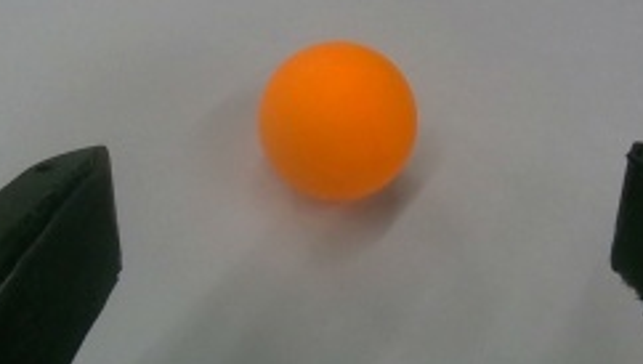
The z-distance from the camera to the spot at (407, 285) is 14.7 cm.
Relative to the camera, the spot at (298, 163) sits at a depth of 13.7 cm.
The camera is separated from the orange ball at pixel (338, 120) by 13.1 cm.
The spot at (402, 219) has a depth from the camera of 15.7 cm.
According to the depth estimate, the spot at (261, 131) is 14.2 cm from the camera.
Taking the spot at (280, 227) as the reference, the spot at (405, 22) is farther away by 5.1 cm.
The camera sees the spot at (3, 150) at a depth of 15.4 cm.
